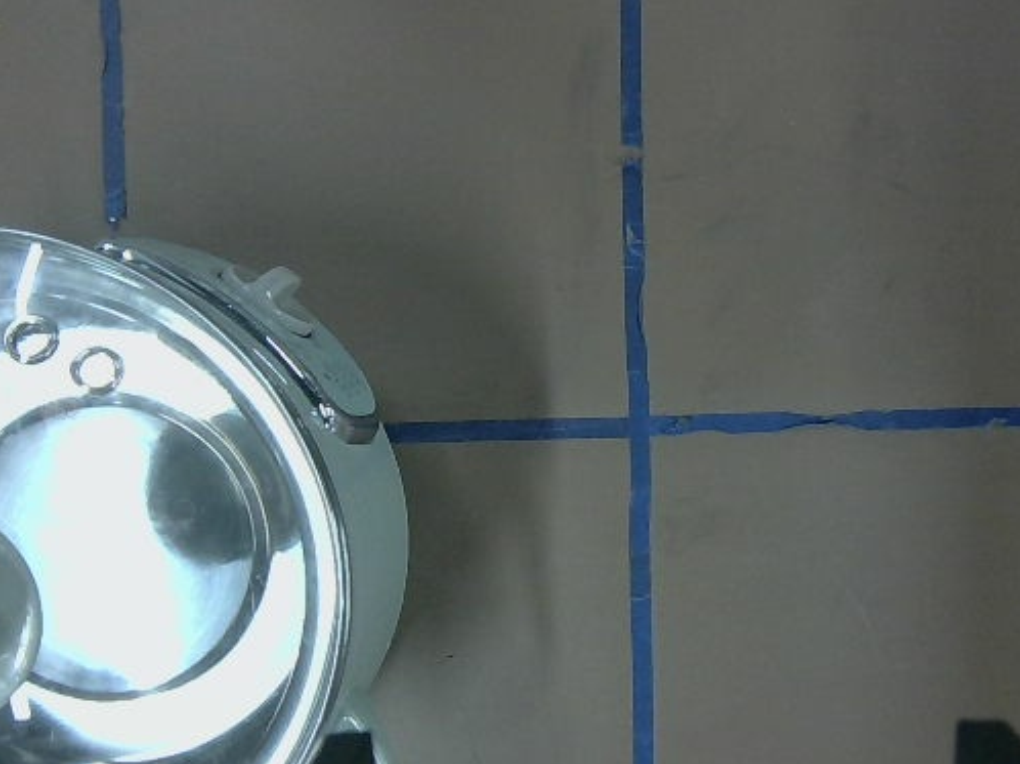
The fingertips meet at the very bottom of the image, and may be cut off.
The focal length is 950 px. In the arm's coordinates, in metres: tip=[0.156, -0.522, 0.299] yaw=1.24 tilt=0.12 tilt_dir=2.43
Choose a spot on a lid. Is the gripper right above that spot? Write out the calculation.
Lid: pixel (136, 521)
Where the gripper would land: (588, 536)
Error right in the picture ~ -0.197 m
Error up in the picture ~ 0.015 m
Picture right, in the arm's axes = (cos(yaw), sin(yaw)) = (cos(1.24), sin(1.24)) = (0.325, 0.946)
Picture up, in the arm's axes = (-sin(yaw), cos(yaw)) = (-0.946, 0.325)
Move = error right * picture right + error up * picture up = -0.197 * (0.325, 0.946) + 0.015 * (-0.946, 0.325) = (-0.078, -0.181) m
New position = tip + move = (0.156, -0.522) + (-0.078, -0.181) = (0.078, -0.703) m
Length of the move = sqrt((-0.078)**2 + (-0.181)**2) = 0.197 m
Lined up (within 0.02 m)? 0.197 >= 0.02, so no
